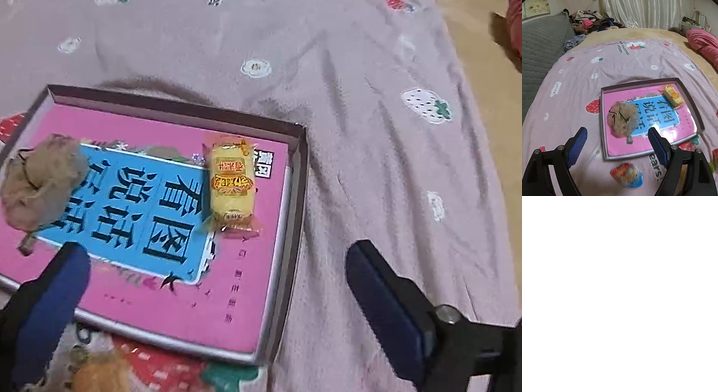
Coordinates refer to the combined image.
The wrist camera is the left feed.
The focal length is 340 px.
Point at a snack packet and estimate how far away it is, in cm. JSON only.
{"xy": [232, 186], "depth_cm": 29.6}
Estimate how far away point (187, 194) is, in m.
0.32
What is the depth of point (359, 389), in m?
0.20
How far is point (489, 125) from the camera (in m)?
0.39
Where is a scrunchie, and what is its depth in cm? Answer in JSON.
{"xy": [41, 189], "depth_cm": 28.3}
